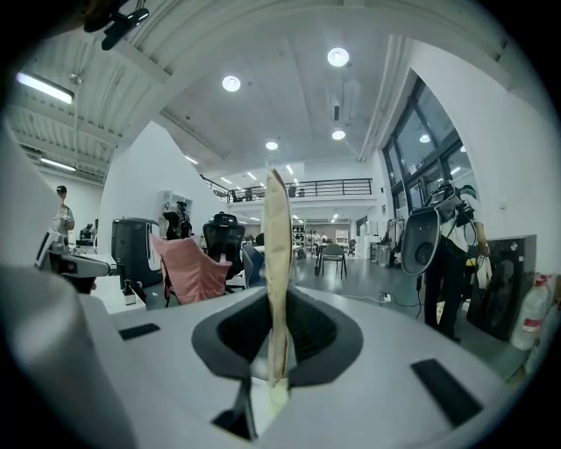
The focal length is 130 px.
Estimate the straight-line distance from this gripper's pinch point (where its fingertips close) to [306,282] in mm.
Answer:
2697

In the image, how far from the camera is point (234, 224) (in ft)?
5.24

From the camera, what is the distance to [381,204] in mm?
4319

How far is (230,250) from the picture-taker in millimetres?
1629

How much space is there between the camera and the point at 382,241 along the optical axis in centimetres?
392.9

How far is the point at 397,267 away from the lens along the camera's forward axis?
2.95m

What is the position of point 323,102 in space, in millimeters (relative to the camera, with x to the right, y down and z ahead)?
(1532, -4329, 3638)

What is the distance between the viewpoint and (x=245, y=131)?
16.943 feet

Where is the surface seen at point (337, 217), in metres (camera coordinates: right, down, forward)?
(2.861, -0.281, 6.249)

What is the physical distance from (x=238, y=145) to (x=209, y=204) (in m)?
3.76

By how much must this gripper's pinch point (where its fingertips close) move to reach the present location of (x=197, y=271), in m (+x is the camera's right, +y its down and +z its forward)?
(-0.687, 0.357, 0.862)

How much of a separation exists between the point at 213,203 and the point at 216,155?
3885 millimetres

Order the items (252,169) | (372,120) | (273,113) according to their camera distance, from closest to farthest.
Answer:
(372,120) → (273,113) → (252,169)

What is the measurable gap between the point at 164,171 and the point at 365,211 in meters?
7.55

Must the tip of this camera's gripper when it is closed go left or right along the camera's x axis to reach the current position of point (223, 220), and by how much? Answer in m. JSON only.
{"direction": "left", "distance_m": 0.693}

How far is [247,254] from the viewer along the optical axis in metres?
1.22

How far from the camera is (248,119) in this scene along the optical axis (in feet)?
15.06

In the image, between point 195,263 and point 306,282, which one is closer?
point 195,263

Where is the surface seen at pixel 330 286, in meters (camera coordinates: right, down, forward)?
(0.924, 1.184, 2.233)

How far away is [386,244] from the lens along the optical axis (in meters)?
3.74

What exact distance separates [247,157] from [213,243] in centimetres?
650.2

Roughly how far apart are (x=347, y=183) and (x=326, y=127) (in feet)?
8.59

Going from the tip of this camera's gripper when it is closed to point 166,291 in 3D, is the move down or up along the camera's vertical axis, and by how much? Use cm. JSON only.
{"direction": "down", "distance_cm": 59.6}

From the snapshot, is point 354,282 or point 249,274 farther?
point 354,282

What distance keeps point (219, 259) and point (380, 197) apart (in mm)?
5618

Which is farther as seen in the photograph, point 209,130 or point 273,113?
point 209,130

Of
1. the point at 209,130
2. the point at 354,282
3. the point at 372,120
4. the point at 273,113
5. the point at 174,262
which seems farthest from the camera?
the point at 209,130
